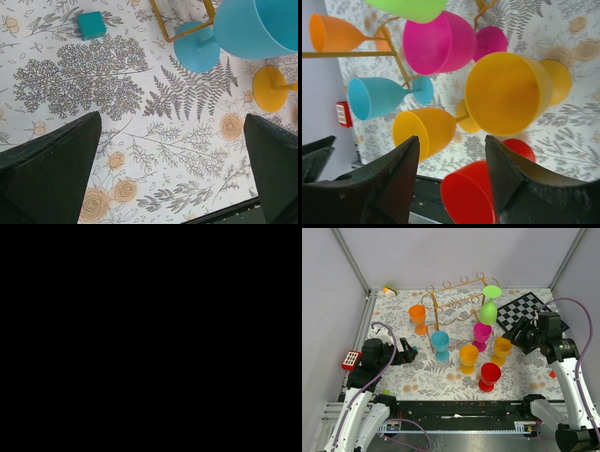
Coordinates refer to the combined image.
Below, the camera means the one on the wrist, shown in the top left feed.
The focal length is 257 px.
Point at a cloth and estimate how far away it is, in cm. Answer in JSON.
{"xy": [171, 119], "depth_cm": 34.5}
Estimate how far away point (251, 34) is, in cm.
22.0
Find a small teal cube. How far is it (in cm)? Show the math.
Pixel: (91, 25)
Endpoints: (88, 12), (94, 38)
Apparent size = √((94 − 88)² + (38 − 12)²) = 27 px
Physical size ≈ 2.9 cm
Depth = focal length × physical size / apparent size = 257 × 2.9 / 27 = 27.6 cm
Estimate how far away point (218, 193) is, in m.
0.366
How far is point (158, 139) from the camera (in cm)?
33.5
